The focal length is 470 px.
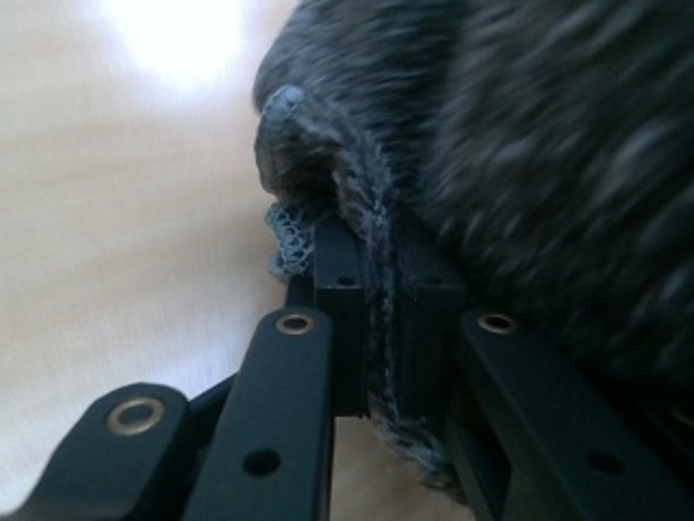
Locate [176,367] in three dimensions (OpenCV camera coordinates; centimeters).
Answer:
(-5.1, 3.2, 14.1)

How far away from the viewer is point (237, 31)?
226 mm

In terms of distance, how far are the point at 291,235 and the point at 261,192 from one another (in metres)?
0.064

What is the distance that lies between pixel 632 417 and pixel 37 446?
139 mm

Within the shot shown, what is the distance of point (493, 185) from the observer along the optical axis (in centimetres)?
7.8

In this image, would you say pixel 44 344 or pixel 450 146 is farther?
pixel 44 344

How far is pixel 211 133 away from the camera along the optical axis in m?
0.190

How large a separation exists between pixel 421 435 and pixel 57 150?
165mm

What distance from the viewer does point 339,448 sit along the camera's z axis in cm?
13.6

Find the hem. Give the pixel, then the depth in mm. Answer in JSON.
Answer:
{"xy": [380, 294], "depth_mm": 93}

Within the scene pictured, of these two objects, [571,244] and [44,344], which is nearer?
[571,244]

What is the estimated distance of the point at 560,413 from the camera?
0.190 ft

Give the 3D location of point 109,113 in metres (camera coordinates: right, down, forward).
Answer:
(-0.095, -0.059, 0.186)

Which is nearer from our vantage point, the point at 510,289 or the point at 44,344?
the point at 510,289

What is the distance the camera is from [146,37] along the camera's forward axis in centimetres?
21.2

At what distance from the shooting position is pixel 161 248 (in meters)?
0.160

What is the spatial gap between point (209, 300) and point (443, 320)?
0.310ft

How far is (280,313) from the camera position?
7.9 cm
